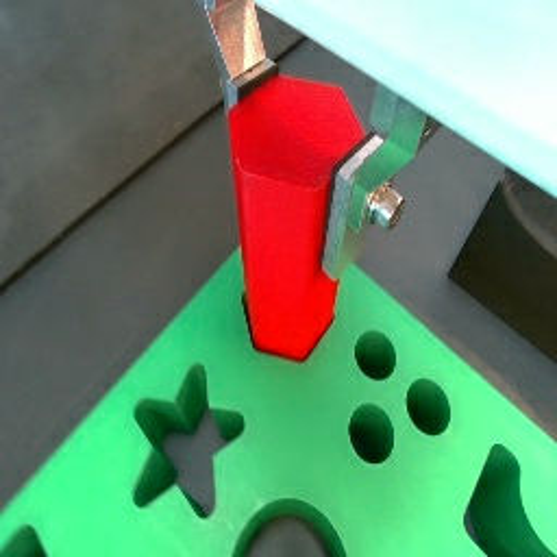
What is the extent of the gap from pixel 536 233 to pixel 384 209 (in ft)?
0.504

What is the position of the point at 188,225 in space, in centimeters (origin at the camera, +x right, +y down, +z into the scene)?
(-7.1, -3.6, 29.0)

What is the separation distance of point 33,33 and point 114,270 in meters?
0.150

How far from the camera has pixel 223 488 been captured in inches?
5.97

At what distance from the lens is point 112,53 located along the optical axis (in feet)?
0.961

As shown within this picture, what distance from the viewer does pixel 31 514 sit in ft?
0.489

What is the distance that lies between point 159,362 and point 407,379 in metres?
0.130

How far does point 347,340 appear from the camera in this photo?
0.185m

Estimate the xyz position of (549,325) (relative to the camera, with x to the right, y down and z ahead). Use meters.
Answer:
(0.183, 0.022, 0.223)

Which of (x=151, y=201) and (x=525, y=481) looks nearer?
(x=525, y=481)

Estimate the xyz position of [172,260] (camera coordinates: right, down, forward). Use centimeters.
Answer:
(-8.0, -1.3, 27.6)

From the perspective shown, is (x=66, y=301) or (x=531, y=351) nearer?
(x=531, y=351)

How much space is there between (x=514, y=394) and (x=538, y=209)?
0.402ft

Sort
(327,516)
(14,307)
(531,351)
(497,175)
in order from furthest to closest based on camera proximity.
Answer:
(497,175) > (14,307) > (531,351) > (327,516)

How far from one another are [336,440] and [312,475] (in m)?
0.017

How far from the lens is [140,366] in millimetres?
180

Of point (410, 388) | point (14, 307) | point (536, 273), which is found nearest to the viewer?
point (410, 388)

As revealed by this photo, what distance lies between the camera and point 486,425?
0.541ft

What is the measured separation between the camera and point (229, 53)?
133 mm

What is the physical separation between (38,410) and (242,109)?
8.16 inches

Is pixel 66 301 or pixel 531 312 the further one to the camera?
pixel 66 301

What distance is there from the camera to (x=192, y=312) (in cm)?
19.4

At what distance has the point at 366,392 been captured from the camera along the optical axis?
6.77 inches
